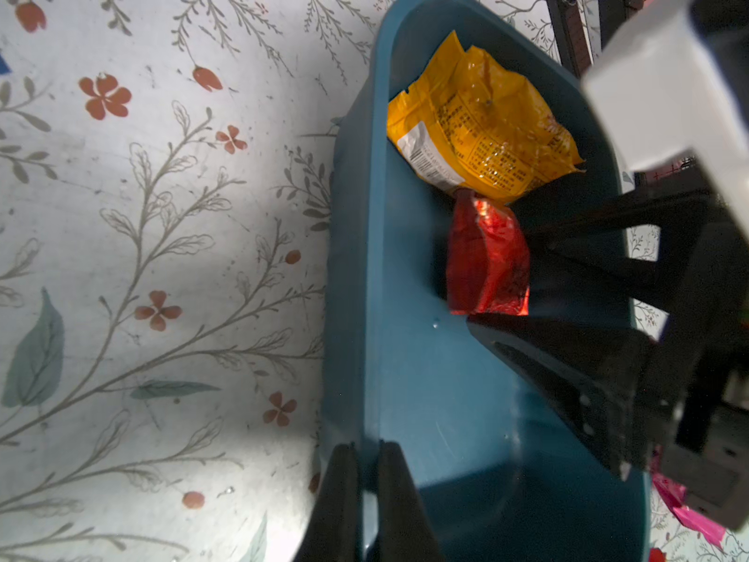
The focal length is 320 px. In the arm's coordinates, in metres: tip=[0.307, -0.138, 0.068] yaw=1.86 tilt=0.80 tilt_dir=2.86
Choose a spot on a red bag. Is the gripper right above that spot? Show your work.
Red bag: at (489, 258)
Where the gripper would land: (304, 421)
Gap right in the picture ~ 0.073 m
Gap up in the picture ~ 0.068 m
Picture right, in the arm's axes = (cos(yaw), sin(yaw)) = (cos(1.86), sin(1.86)) = (-0.285, 0.958)
Picture up, in the arm's axes = (-sin(yaw), cos(yaw)) = (-0.958, -0.285)
Move = gap right * picture right + gap up * picture up = 0.073 * (-0.285, 0.958) + 0.068 * (-0.958, -0.285) = (-0.086, 0.051) m
New position = tip + move = (0.307, -0.138) + (-0.086, 0.051) = (0.221, -0.087) m
Distance to move = sqrt((-0.086)**2 + 0.051**2) = 0.100 m
Lined up (within 0.02 m)? 0.100 >= 0.02, so no
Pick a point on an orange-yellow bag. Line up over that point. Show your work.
Orange-yellow bag: at (476, 133)
Where the gripper would land: (304, 421)
Gap right in the picture ~ 0.066 m
Gap up in the picture ~ 0.125 m
Picture right, in the arm's axes = (cos(yaw), sin(yaw)) = (cos(1.86), sin(1.86)) = (-0.285, 0.958)
Picture up, in the arm's axes = (-sin(yaw), cos(yaw)) = (-0.958, -0.285)
Move = gap right * picture right + gap up * picture up = 0.066 * (-0.285, 0.958) + 0.125 * (-0.958, -0.285) = (-0.139, 0.028) m
New position = tip + move = (0.307, -0.138) + (-0.139, 0.028) = (0.168, -0.110) m
Distance to move = sqrt((-0.139)**2 + 0.028**2) = 0.142 m
Lined up to begin with (within 0.02 m)? 0.142 >= 0.02, so no
